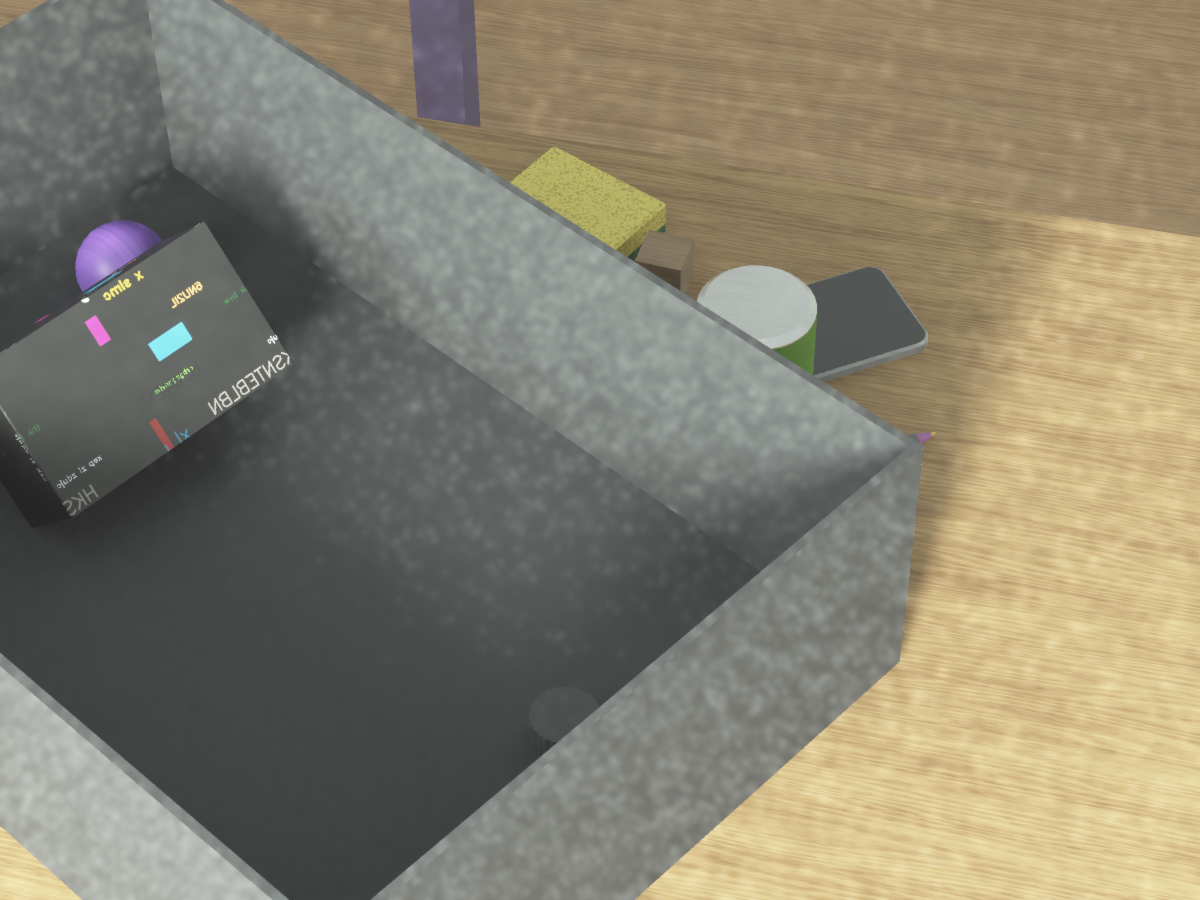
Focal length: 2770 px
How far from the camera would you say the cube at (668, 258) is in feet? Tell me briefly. The camera is separated from the cube at (668, 258) by 5.5ft.
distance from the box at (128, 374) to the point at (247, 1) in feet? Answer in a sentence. distance from the box at (128, 374) to the point at (247, 1) is roughly 6.3ft
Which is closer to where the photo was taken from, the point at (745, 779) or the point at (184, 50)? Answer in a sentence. Checking the point at (745, 779) against the point at (184, 50), the one with less depth is the point at (745, 779).
